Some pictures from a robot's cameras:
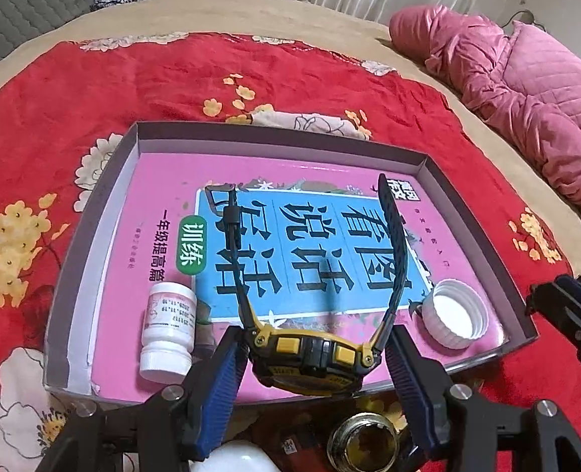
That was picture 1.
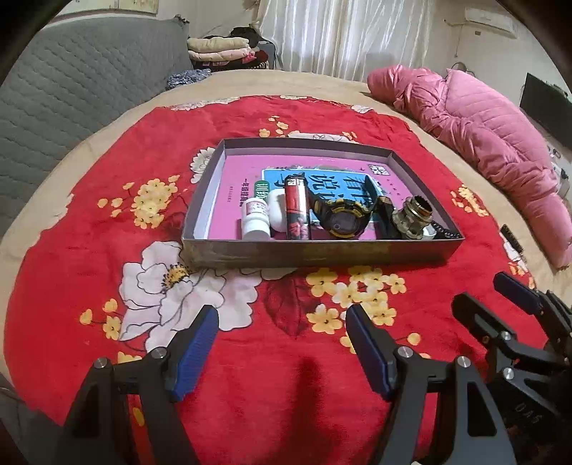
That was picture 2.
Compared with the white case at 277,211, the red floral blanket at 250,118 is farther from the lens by 207 mm.
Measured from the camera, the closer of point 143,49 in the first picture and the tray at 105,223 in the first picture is the tray at 105,223 in the first picture.
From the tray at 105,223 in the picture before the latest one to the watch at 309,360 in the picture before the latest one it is 168 mm.
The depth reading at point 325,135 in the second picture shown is 370 mm.
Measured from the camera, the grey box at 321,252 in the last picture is 186 mm away.
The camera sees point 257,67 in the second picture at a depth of 1355 mm.
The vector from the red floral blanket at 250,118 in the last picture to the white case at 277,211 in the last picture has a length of 335 mm.
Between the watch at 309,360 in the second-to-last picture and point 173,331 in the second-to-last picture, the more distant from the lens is point 173,331 in the second-to-last picture.
